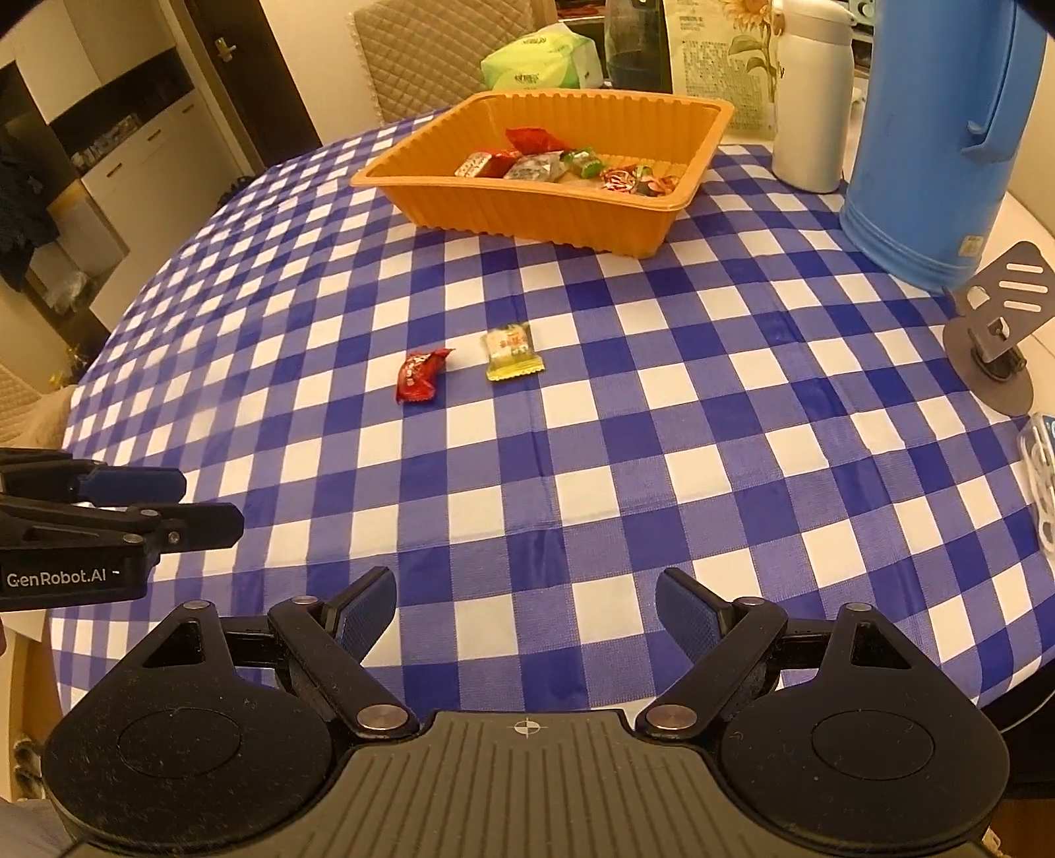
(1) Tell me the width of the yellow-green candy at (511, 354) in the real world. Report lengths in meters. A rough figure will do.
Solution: 0.03
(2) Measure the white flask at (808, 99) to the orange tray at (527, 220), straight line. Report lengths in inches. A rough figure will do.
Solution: 10
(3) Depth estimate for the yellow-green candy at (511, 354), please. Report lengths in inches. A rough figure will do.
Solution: 11
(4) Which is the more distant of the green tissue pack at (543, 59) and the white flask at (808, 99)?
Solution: green tissue pack
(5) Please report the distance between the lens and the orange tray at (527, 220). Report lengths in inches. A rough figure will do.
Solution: 13
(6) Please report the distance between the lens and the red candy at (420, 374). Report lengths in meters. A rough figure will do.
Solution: 0.28
